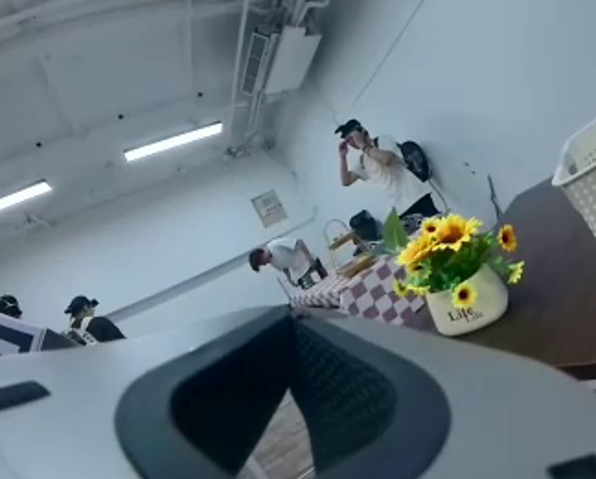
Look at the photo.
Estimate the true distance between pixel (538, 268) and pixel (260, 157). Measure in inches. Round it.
181
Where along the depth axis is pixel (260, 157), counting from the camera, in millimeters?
4636
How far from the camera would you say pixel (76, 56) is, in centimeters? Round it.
174
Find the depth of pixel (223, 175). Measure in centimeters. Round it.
436
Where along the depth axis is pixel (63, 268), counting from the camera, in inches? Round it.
132
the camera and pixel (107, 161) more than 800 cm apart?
No.
